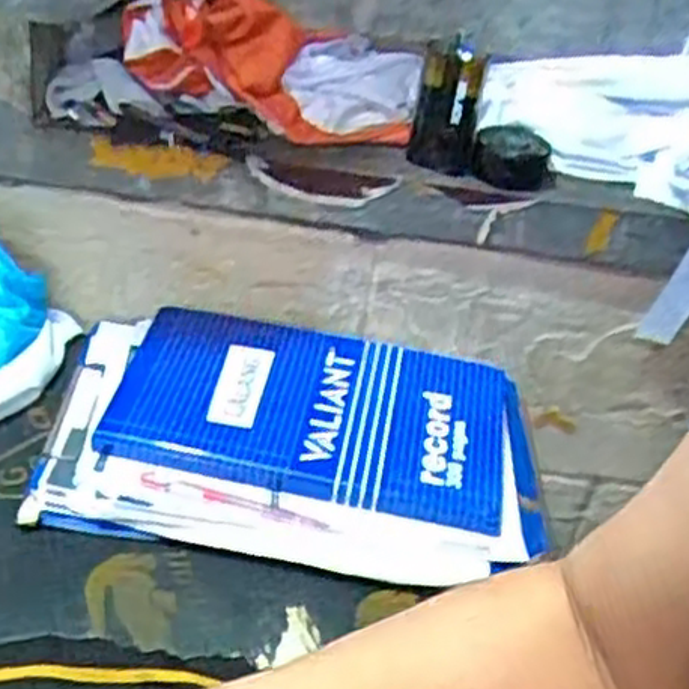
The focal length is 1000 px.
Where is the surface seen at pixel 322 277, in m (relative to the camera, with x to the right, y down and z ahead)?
(-0.018, -0.053, 0.811)

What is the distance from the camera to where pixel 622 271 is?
0.793 m

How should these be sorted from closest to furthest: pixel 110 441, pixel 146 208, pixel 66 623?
pixel 66 623 → pixel 110 441 → pixel 146 208

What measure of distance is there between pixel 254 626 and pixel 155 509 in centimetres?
10.4

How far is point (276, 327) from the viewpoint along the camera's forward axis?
0.816 m

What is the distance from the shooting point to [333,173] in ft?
2.472

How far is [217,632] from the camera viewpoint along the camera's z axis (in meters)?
0.590

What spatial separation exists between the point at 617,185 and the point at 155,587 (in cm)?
45.5

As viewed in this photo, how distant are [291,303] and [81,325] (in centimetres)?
17.5

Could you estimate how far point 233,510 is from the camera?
0.654 metres

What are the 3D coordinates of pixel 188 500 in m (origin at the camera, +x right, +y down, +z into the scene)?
(-0.103, 0.103, 0.653)

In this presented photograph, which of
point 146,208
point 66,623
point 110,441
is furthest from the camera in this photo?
point 146,208

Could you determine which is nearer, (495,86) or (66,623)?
(66,623)

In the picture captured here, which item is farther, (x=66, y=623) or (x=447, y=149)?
(x=447, y=149)

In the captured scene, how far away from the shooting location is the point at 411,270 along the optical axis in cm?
79.9

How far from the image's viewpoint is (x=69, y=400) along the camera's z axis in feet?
2.404

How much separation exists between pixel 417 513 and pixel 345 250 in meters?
0.226

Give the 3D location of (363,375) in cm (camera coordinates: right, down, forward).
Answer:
(1.4, 2.4, 78.3)

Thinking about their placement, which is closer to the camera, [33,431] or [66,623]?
[66,623]

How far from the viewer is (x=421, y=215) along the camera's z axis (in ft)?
2.511

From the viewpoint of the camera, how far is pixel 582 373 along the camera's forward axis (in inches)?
33.32

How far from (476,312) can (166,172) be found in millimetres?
269

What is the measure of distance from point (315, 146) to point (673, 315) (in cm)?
31.0
